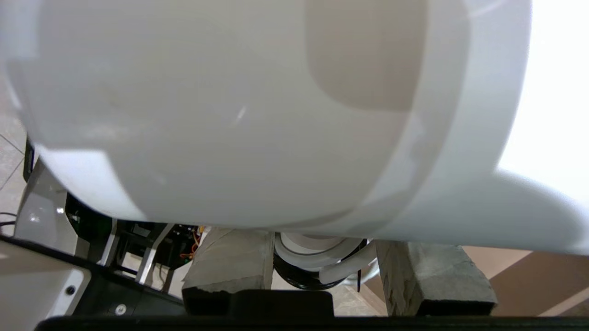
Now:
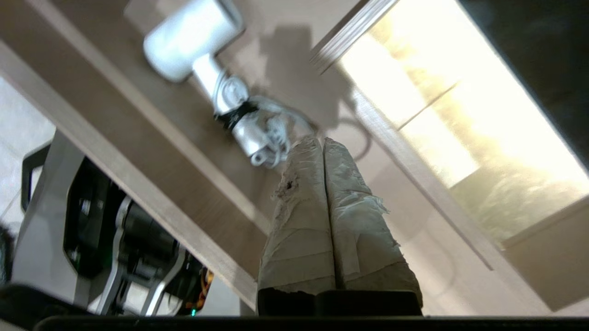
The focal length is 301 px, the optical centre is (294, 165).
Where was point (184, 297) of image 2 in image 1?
[177, 256]
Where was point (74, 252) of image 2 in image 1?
[74, 216]
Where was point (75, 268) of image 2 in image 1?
[75, 231]
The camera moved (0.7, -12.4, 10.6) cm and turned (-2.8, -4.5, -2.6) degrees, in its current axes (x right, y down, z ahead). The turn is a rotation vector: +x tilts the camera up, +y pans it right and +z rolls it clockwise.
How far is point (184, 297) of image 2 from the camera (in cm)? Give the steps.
In image 1: (177, 256)
Lens distortion: small
With the camera's turn undone = (177, 256) rotated by (2.8, 4.5, 2.6) degrees = (201, 233)
Parallax in y = 233 - 297 = -64 px
Pixels from centre = 233 - 165 = 68 px
Depth = (focal length * move down - pixels from centre * move ahead) / parallax = (301 * (-12.4) - 68 * 10.6) / (-64) = (-3732.4 - 720.8) / (-64) = -4453.2 / (-64) = 69.6 cm
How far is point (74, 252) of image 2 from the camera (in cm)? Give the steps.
In image 1: (74, 216)
Lens distortion: small
With the camera's turn undone = (74, 216) rotated by (2.8, 4.5, 2.6) degrees = (108, 190)
Parallax in y = 190 - 252 = -62 px
Pixels from centre = 190 - 165 = 25 px
Depth = (focal length * move down - pixels from centre * move ahead) / parallax = (301 * (-12.4) - 25 * 10.6) / (-62) = (-3732.4 - 265) / (-62) = -3997.4 / (-62) = 64.5 cm
